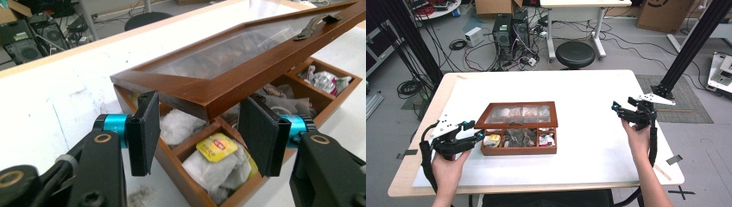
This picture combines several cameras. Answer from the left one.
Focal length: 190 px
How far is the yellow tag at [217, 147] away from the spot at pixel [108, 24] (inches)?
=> 94.0 inches
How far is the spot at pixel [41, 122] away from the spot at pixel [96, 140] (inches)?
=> 10.4 inches
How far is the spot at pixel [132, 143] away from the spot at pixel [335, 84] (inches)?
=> 11.0 inches
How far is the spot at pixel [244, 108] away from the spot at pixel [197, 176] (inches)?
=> 3.2 inches
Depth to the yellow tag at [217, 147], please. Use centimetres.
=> 17.5 centimetres
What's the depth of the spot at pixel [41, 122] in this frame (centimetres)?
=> 26.9 centimetres
